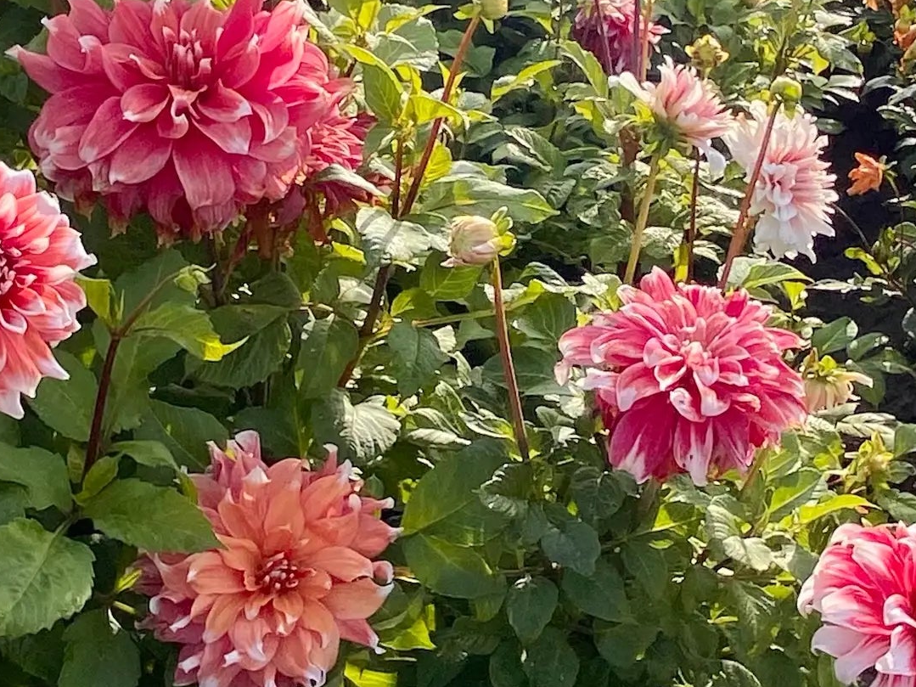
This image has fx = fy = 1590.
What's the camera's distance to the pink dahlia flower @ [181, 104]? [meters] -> About 0.78 meters.
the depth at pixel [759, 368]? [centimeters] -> About 84 centimeters.
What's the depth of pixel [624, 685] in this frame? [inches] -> About 37 inches.
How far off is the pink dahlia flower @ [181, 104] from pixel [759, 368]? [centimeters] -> About 33 centimeters.
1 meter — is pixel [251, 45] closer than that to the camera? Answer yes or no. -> Yes.
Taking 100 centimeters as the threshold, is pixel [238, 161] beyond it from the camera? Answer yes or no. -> No.
